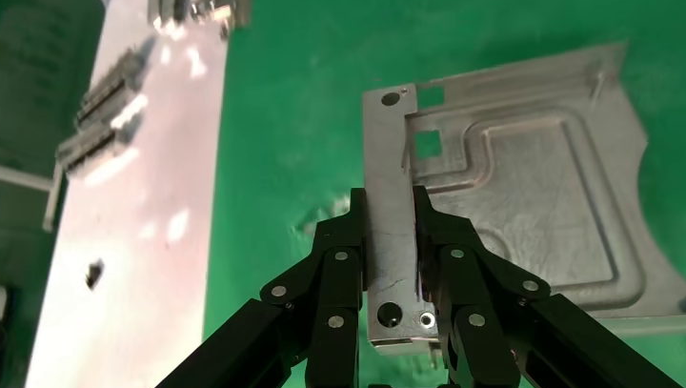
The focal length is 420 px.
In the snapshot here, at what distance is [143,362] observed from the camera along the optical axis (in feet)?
1.669

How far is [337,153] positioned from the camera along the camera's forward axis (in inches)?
10.03

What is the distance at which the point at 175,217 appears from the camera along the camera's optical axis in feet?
1.776

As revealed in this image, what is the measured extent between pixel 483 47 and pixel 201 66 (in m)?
0.461

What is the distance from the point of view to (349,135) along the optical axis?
25.4 centimetres

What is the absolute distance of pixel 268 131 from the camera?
289mm

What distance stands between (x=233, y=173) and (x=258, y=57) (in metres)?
0.092

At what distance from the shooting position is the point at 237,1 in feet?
1.139

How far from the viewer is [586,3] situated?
208mm

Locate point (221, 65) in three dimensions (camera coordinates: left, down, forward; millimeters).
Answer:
(163, -174, 565)

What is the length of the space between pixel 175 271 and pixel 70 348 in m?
0.223

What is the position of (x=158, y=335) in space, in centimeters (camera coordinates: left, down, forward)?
(22.2, 17.0, 50.7)

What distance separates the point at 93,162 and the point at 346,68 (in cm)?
52.3

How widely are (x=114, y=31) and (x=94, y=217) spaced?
0.346 m

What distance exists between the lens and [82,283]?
0.616 meters

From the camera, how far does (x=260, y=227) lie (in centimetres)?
26.8

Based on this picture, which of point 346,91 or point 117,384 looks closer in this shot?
point 346,91

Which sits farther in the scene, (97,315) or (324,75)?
(97,315)

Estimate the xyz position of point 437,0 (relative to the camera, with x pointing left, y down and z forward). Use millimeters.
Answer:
(-59, -120, 252)

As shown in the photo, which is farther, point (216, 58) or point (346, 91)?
point (216, 58)

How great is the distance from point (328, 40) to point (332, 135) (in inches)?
2.94
